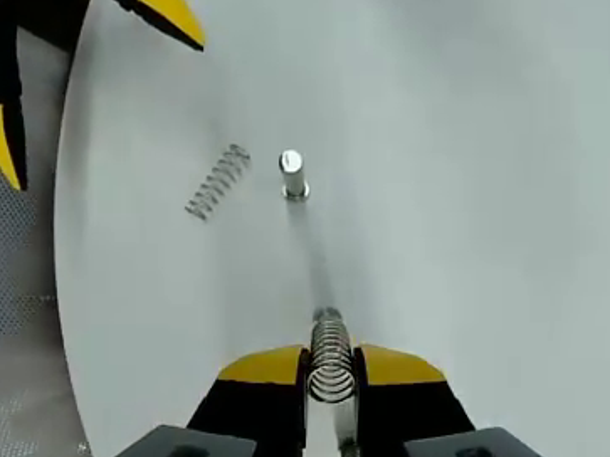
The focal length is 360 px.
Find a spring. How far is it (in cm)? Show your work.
Position in the image: (232, 162)
Opposite edges: (195, 216), (243, 149)
Apparent span = √((243 − 195)² + (216 − 149)²) = 82 px
True span ≈ 5.3 cm
Distance = focal length × true span ÷ apparent span = 360 × 5.3 ÷ 82 = 23.3 cm
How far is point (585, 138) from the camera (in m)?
0.238
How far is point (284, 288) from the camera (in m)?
0.205
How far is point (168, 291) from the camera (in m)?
0.202
